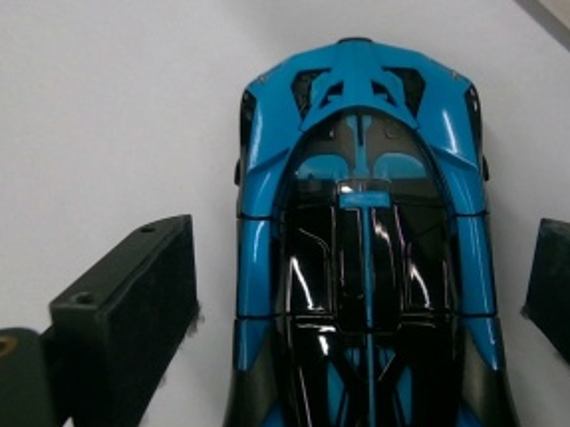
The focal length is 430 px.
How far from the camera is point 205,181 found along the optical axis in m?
0.142

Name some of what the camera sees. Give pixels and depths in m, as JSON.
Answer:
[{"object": "toy car", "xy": [366, 257], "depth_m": 0.099}]

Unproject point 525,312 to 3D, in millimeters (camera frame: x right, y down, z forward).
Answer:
(65, 27, 113)

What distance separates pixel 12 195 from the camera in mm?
149

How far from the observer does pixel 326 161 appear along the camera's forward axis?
11.2 cm

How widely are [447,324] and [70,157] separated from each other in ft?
0.425

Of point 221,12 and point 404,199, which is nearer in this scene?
point 404,199

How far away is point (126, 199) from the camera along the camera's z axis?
14.3cm

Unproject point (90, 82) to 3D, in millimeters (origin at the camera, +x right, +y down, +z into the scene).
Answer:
(-69, -47, 159)

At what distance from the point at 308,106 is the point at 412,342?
0.068 m

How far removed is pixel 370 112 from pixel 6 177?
0.122 m

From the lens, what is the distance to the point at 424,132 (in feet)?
0.376

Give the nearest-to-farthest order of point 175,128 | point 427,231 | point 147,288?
point 147,288 < point 427,231 < point 175,128

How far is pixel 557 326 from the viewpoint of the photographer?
0.267 ft

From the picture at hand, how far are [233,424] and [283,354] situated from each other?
18mm

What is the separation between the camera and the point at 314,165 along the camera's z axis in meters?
0.112

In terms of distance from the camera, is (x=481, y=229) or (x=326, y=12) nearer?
(x=481, y=229)

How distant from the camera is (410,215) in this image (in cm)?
10.2
